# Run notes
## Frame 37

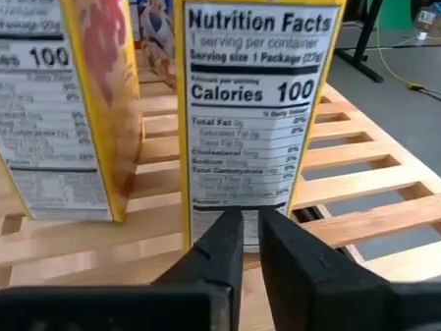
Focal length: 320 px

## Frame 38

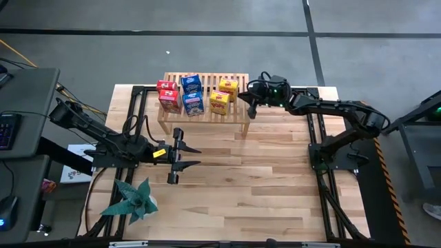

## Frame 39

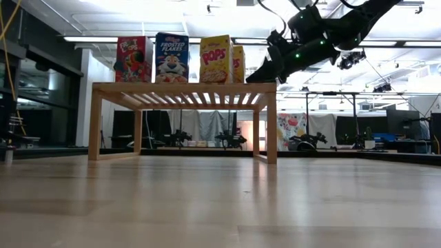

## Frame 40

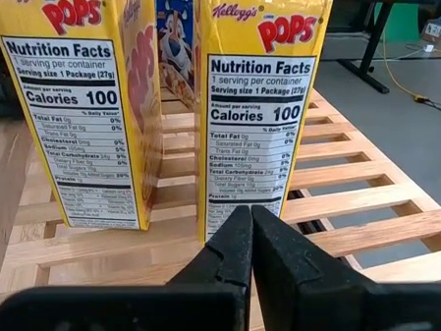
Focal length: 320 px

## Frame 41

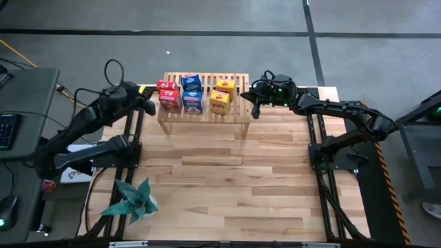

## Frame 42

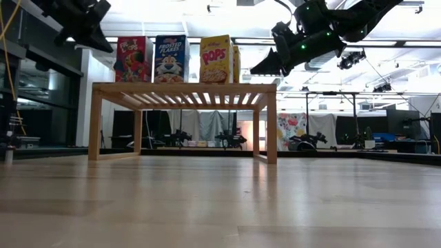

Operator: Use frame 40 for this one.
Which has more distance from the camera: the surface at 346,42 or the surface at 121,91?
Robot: surface at 346,42
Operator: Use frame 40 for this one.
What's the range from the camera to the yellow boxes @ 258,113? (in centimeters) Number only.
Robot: 11.7
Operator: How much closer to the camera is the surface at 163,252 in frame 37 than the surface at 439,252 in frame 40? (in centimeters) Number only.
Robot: 4.0
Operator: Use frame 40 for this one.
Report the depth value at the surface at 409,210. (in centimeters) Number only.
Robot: 21.1
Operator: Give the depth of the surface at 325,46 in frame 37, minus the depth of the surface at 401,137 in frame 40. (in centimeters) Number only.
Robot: -221.6
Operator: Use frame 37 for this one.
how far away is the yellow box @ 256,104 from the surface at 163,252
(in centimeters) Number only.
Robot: 8.1
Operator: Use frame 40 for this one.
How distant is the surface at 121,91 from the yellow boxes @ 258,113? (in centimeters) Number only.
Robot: 5.1
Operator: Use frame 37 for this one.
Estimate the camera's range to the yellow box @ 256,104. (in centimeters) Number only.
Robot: 9.0
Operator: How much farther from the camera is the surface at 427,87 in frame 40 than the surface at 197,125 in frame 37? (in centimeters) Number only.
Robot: 295.8
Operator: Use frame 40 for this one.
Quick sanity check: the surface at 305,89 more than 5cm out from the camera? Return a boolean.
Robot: True
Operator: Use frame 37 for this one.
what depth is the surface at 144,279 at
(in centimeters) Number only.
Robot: 12.9
